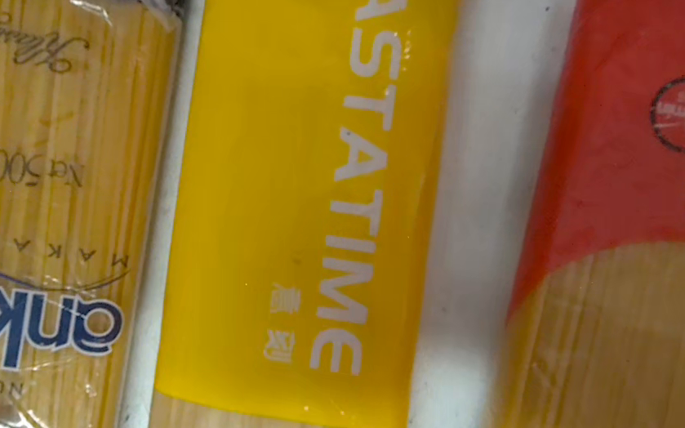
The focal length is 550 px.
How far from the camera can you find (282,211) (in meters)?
0.169

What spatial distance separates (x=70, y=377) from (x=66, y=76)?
91 mm

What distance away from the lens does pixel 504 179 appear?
7.68 inches

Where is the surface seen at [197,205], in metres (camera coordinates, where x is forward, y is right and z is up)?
(0.172, -0.047, 0.002)

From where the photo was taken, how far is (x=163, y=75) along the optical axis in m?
0.183

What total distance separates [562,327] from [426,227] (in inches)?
1.88

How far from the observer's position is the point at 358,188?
0.169 meters

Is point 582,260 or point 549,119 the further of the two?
point 549,119

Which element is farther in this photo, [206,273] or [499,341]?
[499,341]

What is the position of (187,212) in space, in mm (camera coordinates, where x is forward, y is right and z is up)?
(174, -51, 0)

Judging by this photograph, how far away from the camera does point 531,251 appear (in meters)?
0.175

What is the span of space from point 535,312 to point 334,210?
0.067 meters

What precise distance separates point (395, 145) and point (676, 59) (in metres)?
0.083

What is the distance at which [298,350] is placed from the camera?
16.7cm

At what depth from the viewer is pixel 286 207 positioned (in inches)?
6.64

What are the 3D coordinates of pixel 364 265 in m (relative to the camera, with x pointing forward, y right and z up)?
(0.168, 0.006, -0.015)

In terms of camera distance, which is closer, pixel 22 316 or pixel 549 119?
pixel 22 316

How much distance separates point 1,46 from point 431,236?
0.150 metres

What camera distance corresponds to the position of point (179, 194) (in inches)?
6.95

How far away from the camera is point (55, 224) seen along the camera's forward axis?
167mm
